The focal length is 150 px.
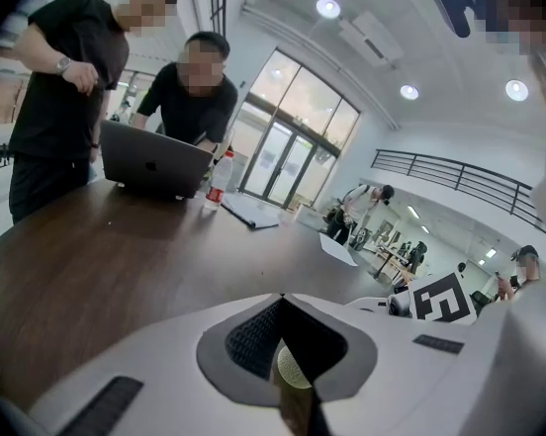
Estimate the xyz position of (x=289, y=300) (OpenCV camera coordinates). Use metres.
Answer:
(0.011, 0.058, 0.096)

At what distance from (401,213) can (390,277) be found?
2744 mm

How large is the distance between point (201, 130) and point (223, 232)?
0.622m

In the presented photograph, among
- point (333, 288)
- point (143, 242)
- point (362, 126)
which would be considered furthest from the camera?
point (362, 126)

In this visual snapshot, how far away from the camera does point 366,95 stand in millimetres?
3324

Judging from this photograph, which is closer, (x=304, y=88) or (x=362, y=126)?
(x=304, y=88)

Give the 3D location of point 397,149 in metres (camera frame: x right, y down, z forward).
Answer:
(4.000, -2.260, 3.746)

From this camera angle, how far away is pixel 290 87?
3341mm

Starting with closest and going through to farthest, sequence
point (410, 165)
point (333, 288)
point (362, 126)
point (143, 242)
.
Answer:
point (143, 242)
point (333, 288)
point (410, 165)
point (362, 126)

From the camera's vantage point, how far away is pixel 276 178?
14.306 feet

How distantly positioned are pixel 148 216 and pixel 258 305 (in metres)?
0.417

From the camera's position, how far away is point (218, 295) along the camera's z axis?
0.805 ft

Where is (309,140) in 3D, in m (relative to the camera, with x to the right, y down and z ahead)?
(1.058, -2.313, 4.114)

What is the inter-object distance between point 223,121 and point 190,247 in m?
0.685

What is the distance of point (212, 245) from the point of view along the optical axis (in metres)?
0.367

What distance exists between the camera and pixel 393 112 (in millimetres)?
3434

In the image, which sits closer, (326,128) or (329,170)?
(326,128)

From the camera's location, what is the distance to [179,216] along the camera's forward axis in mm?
413

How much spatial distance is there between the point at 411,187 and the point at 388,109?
8.765 feet

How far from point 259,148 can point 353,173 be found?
3.148 metres

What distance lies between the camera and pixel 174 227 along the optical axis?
355 mm

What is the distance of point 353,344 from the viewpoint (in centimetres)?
4.3

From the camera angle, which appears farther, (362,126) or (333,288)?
(362,126)
